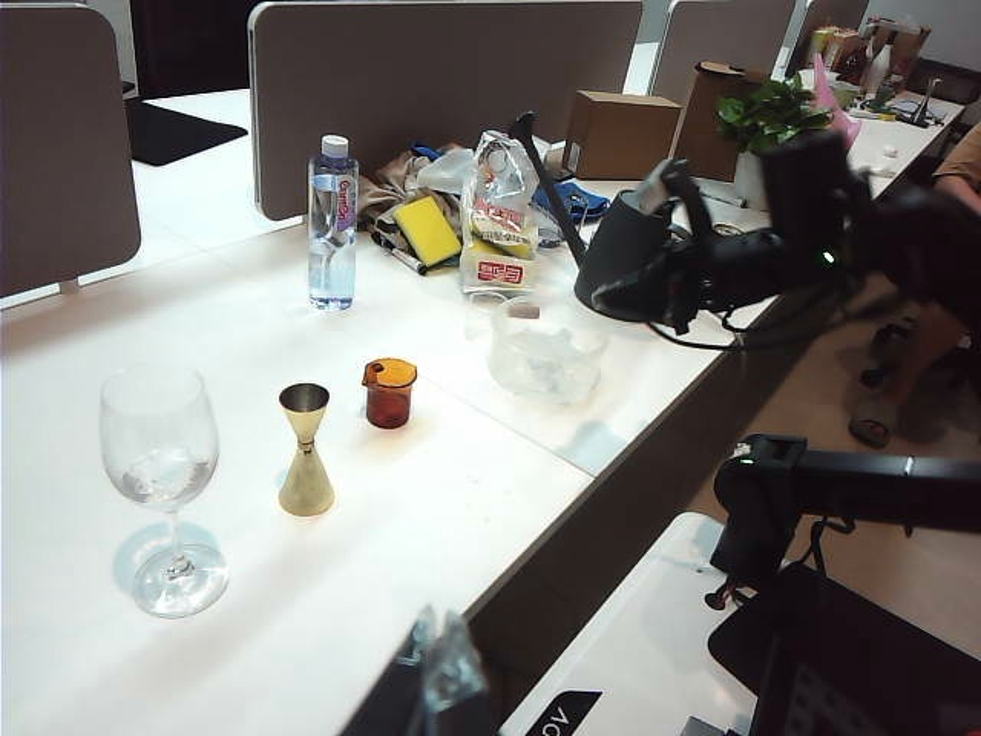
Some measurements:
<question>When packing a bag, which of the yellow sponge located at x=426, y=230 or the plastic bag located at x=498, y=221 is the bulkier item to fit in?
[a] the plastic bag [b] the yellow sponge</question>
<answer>[a]</answer>
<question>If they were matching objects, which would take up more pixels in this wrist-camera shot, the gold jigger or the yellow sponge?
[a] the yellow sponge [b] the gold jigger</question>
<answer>[b]</answer>
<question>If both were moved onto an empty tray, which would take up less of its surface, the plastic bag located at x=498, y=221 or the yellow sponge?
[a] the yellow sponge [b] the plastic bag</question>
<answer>[a]</answer>
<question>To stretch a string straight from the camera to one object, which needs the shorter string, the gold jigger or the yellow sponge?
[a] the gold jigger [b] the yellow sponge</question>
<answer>[a]</answer>
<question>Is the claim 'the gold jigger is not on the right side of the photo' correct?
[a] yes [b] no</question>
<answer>[a]</answer>
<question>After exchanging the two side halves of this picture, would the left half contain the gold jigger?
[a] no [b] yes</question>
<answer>[a]</answer>
